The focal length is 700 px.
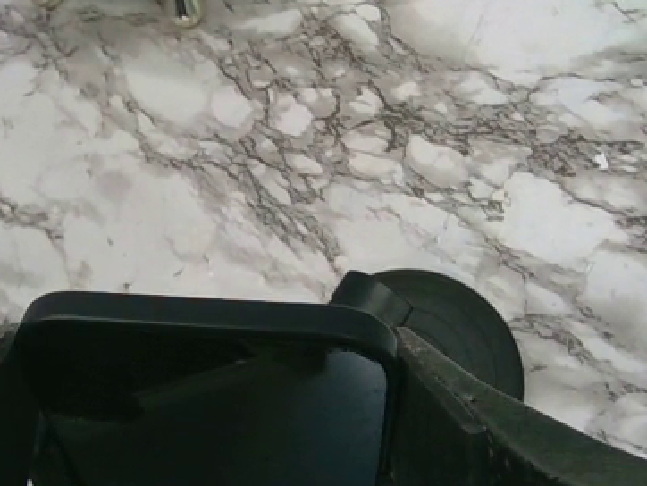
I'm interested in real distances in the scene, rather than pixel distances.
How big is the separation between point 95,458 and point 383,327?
68mm

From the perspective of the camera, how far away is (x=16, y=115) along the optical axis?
490mm

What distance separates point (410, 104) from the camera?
416 mm

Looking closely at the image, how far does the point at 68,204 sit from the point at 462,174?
253mm

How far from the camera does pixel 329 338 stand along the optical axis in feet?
0.384

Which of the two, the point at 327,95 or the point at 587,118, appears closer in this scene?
the point at 587,118

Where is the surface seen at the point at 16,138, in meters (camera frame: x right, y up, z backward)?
(-0.221, 0.076, -0.484)

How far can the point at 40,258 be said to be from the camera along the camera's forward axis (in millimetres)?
449

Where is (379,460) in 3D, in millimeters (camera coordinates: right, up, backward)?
(11, -42, -136)

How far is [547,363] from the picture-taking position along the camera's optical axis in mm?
357

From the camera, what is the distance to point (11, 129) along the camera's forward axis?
1.600 ft

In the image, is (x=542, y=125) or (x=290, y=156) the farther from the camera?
(x=290, y=156)

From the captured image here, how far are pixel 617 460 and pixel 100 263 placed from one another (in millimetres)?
396

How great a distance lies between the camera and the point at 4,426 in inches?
4.48

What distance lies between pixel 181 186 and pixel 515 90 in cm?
20.4

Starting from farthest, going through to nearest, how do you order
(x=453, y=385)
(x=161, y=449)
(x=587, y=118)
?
(x=587, y=118) → (x=161, y=449) → (x=453, y=385)

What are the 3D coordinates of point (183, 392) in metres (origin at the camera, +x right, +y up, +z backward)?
(-0.026, -0.028, -0.127)

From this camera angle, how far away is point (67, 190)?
46.0cm

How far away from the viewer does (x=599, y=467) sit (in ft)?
0.257

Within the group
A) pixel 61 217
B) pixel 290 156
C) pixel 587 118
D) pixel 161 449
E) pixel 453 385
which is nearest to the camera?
pixel 453 385

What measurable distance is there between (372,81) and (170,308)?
329 millimetres

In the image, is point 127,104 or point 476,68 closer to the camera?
point 476,68

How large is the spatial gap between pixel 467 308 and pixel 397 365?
23.6cm
